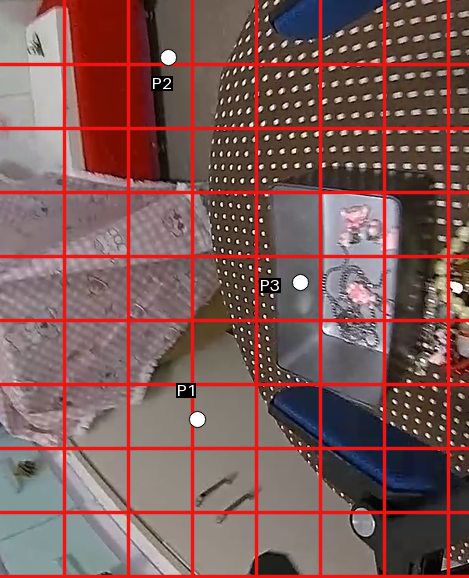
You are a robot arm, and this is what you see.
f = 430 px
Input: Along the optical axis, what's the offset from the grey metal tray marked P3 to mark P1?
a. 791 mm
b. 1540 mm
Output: a
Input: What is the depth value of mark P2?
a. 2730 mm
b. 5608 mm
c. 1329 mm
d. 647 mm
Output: c
